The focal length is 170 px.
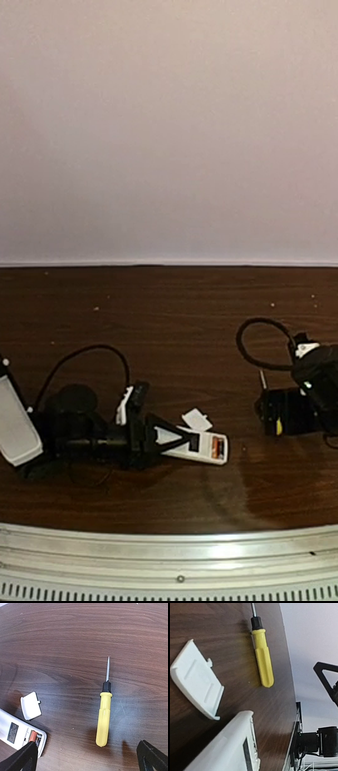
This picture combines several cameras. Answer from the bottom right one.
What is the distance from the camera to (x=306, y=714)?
2.142 ft

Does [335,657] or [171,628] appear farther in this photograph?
[335,657]

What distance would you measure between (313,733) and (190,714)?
17.20 inches

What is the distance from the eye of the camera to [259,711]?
8.62 inches

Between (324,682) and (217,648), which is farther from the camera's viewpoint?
(324,682)

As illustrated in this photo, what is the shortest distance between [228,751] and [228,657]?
10.0 centimetres

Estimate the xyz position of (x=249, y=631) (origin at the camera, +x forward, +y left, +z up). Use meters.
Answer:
(0.223, 0.006, 0.076)

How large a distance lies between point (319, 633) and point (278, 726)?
0.437m

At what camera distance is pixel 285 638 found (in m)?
0.561

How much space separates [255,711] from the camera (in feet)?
0.677

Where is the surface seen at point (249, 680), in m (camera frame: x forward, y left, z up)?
(0.201, 0.005, 0.007)

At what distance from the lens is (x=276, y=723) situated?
297 mm

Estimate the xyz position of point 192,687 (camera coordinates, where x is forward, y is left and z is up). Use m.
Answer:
(0.100, 0.038, 0.000)

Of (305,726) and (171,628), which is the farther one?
(305,726)

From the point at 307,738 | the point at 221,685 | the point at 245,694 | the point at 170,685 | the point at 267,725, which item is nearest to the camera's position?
the point at 170,685

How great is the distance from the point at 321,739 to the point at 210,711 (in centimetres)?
41.4

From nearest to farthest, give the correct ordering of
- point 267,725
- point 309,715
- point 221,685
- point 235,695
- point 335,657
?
point 221,685 < point 235,695 < point 267,725 < point 335,657 < point 309,715

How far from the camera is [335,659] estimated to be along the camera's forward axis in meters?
0.582

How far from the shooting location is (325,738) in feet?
1.413

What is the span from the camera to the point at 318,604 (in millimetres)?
561

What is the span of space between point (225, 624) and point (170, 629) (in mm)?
78

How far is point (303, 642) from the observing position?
0.604 meters

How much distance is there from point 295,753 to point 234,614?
375mm
